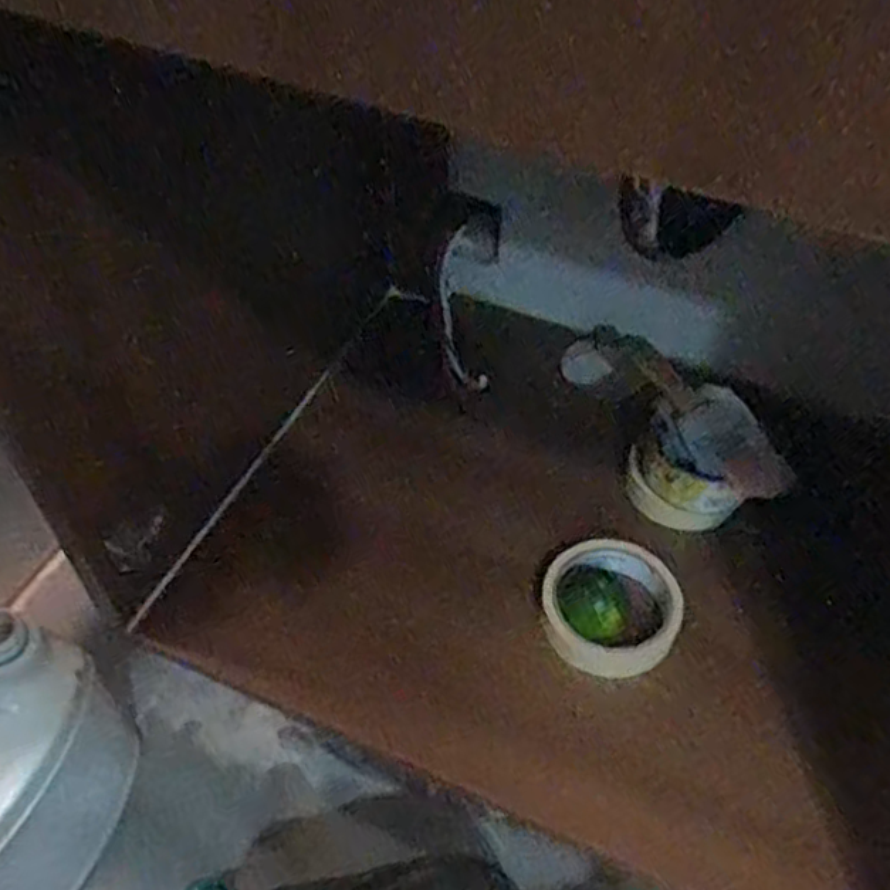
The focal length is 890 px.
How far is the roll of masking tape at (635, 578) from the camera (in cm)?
60.7
